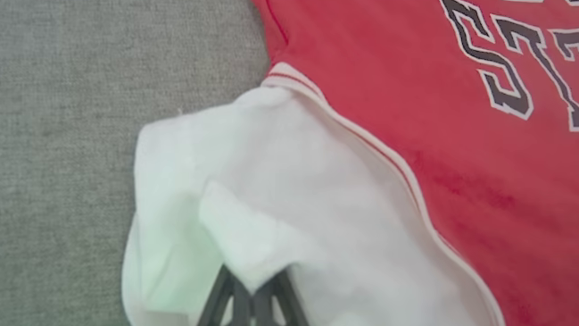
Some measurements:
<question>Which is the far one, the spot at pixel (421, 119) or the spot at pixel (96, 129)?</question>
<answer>the spot at pixel (421, 119)</answer>
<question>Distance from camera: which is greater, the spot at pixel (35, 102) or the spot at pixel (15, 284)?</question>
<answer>the spot at pixel (35, 102)</answer>
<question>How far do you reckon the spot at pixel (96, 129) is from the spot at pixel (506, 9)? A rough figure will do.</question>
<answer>20cm</answer>
